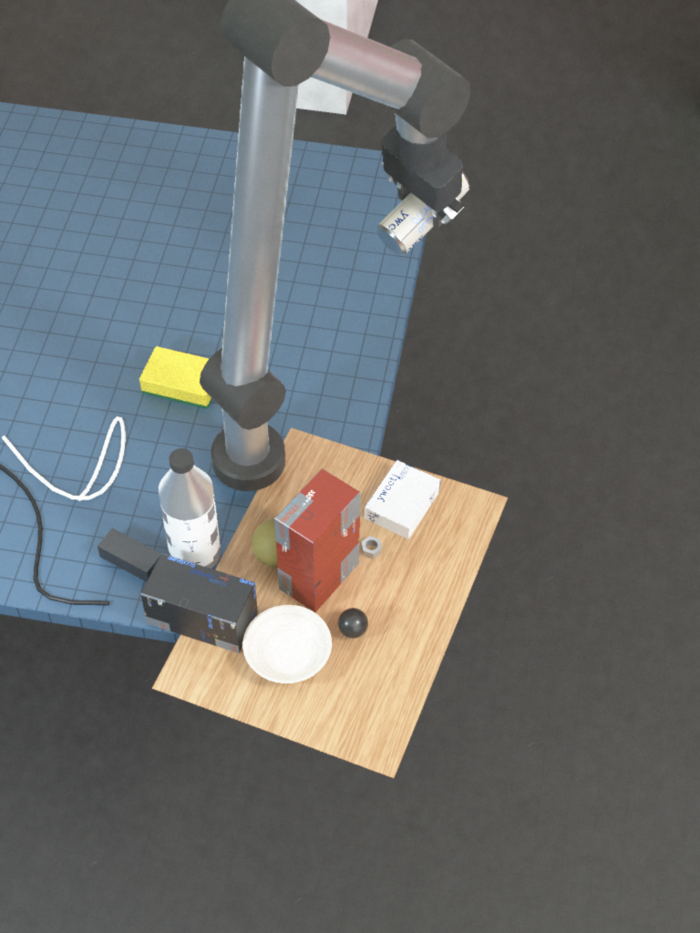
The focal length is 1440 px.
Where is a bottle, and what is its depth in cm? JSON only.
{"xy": [190, 511], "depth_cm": 182.6}
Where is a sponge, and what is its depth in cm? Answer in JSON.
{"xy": [175, 377], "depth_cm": 210.4}
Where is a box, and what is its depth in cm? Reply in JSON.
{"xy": [318, 539], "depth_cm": 178.1}
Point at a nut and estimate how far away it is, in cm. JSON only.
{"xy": [372, 542], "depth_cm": 196.9}
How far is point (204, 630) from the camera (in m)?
1.85
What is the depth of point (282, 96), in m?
1.55
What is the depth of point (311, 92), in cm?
336.0
